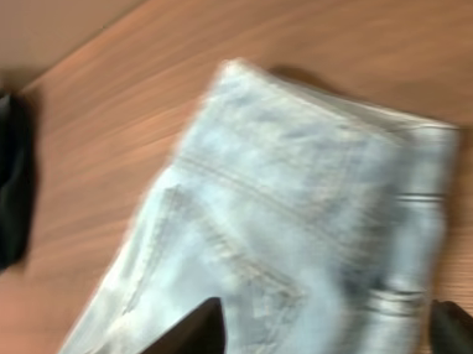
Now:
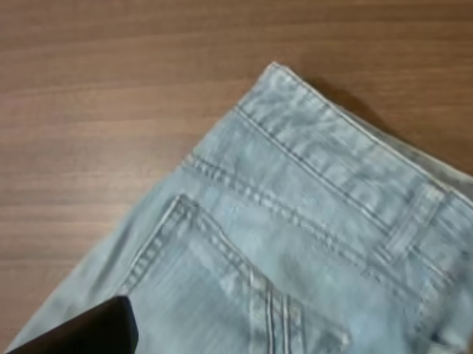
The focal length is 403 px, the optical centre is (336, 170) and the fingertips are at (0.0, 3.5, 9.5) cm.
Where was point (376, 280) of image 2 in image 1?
[314, 232]
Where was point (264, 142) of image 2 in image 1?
[221, 128]
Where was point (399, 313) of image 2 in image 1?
[335, 261]
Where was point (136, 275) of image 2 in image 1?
[146, 261]
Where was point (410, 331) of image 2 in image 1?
[348, 276]
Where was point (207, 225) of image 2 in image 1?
[190, 210]
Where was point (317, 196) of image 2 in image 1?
[262, 164]
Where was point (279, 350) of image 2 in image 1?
[248, 310]
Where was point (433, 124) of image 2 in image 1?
[379, 75]
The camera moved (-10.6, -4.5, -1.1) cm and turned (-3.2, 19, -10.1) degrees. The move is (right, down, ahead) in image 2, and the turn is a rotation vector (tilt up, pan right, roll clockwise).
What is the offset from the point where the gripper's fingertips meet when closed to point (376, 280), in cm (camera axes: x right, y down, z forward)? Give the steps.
Same point in image 1: (314, 232)
Lens distortion: small
Corrected for the turn = (314, 232) rotated by (3.2, -19, 10.1) degrees = (164, 196)
Parallax in x = 164 - 376 = -212 px
Pixels from centre = 164 - 336 = -172 px
Depth = (focal length · move right - pixels from centre · move ahead) / parallax = (403 · (-10.6) - (-172) · (-1.1)) / (-212) = (-4271.8 - 189.2) / (-212) = -4461 / (-212) = 21.0 cm
Right of the camera = (x - centre x) · depth / focal length = (376 - 336) · 21.0 / 403 = 2.1 cm
Down from the camera = (y - centre y) · depth / focal length = (280 - 170) · 21.0 / 403 = 5.7 cm
Offset = (right, down, depth) - fingertips = (2.1, 5.7, 21.0) - (0.0, 3.5, 9.5) = (2.1, 2.2, 11.5) cm
Would closing now pinch that exact spot? no
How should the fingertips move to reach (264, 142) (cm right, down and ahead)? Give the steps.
Same point in image 1: (221, 128)
Lens distortion: small
Corrected for the turn = (221, 128) rotated by (3.2, -19, 10.1) degrees = (67, 60)
Parallax in x = 67 - 264 = -197 px
Pixels from centre = 67 - 336 = -269 px
Depth = (focal length · move right - pixels from centre · move ahead) / parallax = (403 · (-10.6) - (-269) · (-1.1)) / (-197) = (-4271.8 - 295.9) / (-197) = -4567.7 / (-197) = 23.2 cm
Right of the camera = (x - centre x) · depth / focal length = (264 - 336) · 23.2 / 403 = -4.1 cm
Down from the camera = (y - centre y) · depth / focal length = (142 - 170) · 23.2 / 403 = -1.6 cm
Offset = (right, down, depth) - fingertips = (-4.1, -1.6, 23.2) - (0.0, 3.5, 9.5) = (-4.1, -5.1, 13.7) cm
Would closing now pinch that exact spot? no
